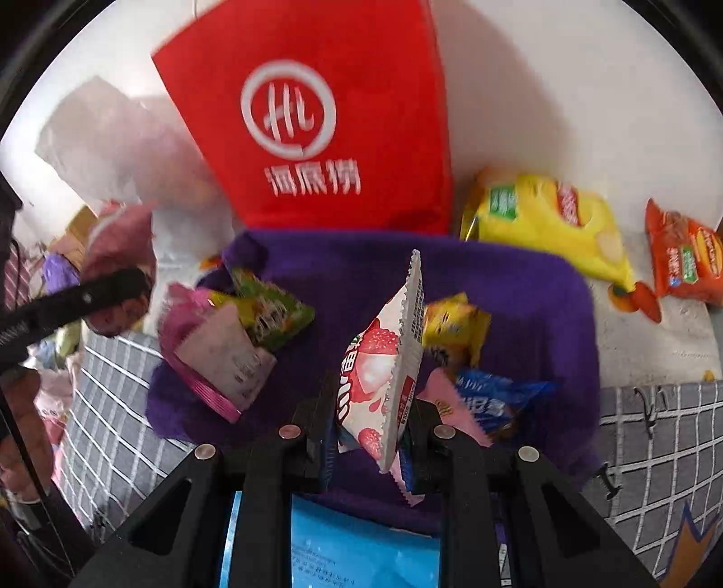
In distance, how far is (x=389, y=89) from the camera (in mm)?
131

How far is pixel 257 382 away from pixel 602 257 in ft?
1.03

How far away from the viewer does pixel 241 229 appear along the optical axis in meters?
0.32

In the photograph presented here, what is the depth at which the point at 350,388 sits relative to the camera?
9.2 cm

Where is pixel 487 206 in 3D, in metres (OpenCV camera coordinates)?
(0.105, -0.088, 0.216)

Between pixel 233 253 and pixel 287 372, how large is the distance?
145 millimetres

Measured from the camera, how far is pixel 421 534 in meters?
0.10

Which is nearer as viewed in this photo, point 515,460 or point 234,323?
point 515,460

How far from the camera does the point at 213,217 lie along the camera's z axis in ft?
0.94

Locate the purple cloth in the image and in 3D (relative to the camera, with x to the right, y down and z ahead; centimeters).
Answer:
[520,290], at (12.1, -1.4, 19.8)

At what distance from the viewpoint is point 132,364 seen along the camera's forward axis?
0.24m

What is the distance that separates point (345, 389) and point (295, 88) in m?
0.19

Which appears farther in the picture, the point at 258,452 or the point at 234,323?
the point at 234,323

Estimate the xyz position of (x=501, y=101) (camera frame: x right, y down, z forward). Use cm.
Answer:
(13.0, -20.0, 19.1)

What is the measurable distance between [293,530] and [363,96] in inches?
9.70

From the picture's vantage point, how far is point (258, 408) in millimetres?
196

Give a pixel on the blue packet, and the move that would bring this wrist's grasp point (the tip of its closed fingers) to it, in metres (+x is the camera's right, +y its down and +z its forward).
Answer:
[362,547], offset (-0.003, 0.071, -0.039)

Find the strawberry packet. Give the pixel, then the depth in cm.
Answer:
(384,376), 8.6 cm

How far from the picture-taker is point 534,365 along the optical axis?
0.551 ft

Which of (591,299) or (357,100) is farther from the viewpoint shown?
(591,299)
